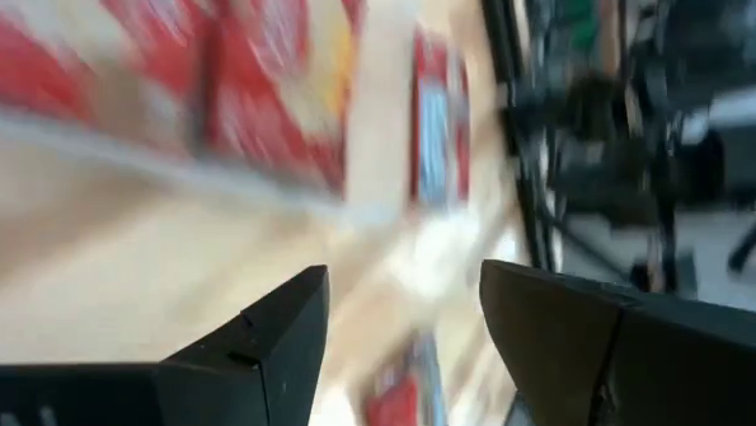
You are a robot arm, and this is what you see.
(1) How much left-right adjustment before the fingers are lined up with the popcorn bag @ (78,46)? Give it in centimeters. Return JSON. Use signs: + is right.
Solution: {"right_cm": -13.0}
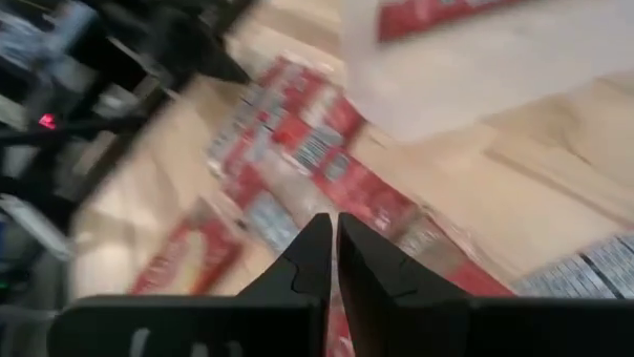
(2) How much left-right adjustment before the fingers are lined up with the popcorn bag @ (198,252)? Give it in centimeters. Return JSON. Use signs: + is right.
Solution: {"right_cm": -11.7}
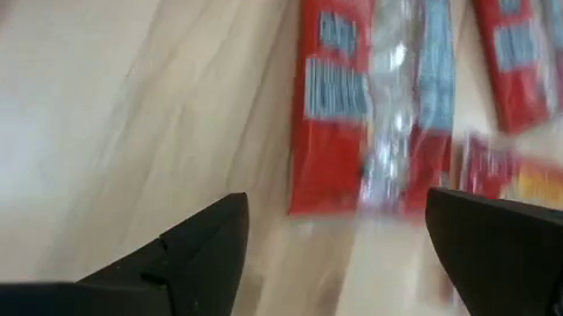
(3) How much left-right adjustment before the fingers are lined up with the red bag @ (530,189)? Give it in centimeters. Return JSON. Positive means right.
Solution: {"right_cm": 14.9}
